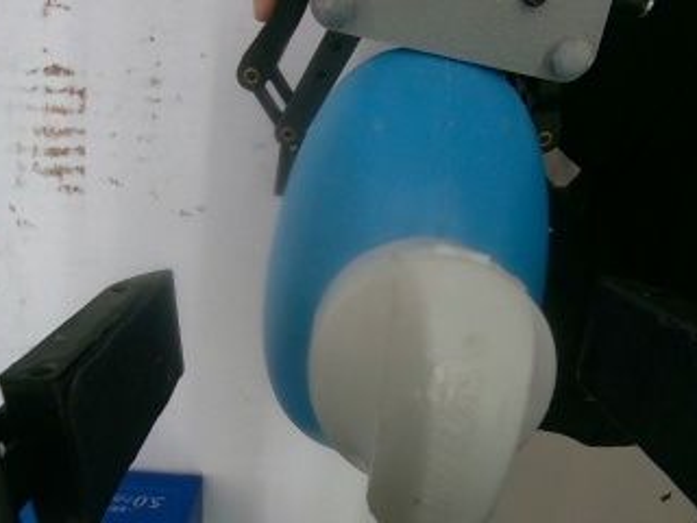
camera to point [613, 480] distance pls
128.8 cm
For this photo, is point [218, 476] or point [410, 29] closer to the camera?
Point [410, 29]
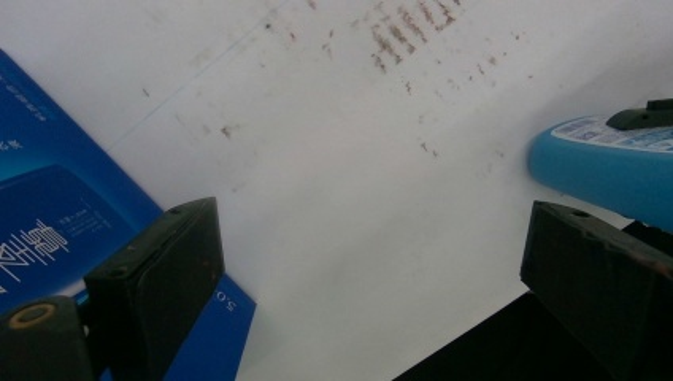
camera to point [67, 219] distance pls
17.8 cm
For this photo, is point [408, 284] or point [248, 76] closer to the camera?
Point [248, 76]
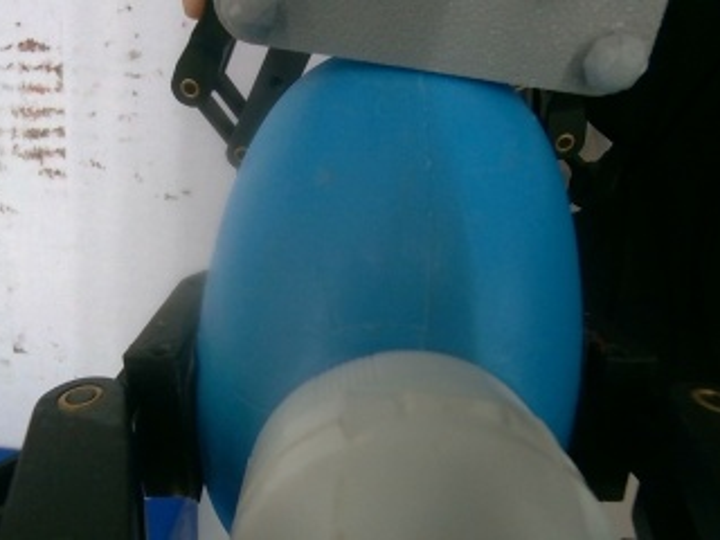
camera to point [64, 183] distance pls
27.0 cm
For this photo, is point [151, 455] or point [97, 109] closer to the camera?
Point [151, 455]
